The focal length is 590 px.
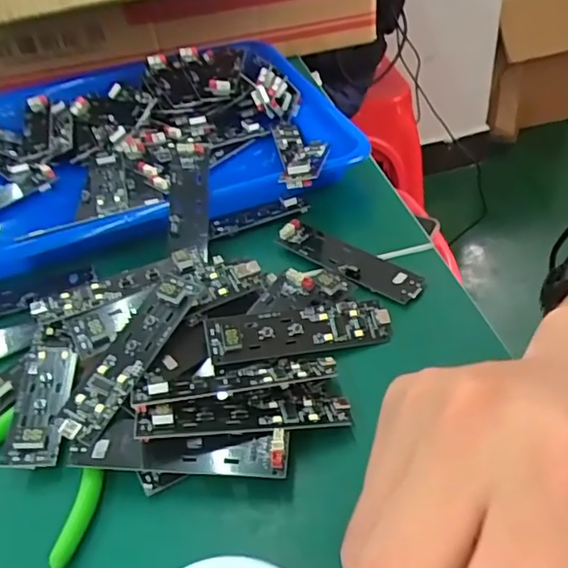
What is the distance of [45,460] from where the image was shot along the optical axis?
0.256 metres

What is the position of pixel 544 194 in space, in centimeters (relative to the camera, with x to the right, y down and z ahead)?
(86.6, -29.8, 194.6)

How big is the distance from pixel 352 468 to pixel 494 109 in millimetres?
1697

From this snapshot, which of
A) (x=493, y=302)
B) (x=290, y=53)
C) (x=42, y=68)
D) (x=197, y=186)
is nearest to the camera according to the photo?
(x=197, y=186)

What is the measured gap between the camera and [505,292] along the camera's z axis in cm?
136.4

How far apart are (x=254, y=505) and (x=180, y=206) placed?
18.5 centimetres

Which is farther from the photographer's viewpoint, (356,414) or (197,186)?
(197,186)

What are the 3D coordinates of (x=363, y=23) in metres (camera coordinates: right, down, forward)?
(0.079, -0.257, 0.579)

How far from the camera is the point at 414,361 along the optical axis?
0.295 m

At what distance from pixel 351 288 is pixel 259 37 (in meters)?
0.334

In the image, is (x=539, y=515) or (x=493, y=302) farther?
(x=493, y=302)

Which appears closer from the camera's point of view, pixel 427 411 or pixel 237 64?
pixel 427 411

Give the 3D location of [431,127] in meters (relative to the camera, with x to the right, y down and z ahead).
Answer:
(0.413, -0.440, 1.646)

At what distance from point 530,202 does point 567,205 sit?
0.164m

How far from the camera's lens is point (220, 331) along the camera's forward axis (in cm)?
28.6

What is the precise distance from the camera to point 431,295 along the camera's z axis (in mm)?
320

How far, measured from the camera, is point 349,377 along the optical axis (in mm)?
284

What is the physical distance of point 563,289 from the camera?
0.743 ft

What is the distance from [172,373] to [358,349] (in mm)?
92

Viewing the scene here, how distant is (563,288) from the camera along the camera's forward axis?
0.227 meters

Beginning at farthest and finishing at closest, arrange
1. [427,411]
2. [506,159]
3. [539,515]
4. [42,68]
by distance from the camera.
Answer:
[506,159] → [42,68] → [427,411] → [539,515]

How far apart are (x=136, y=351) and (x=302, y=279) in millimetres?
92

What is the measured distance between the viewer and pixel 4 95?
0.514 metres
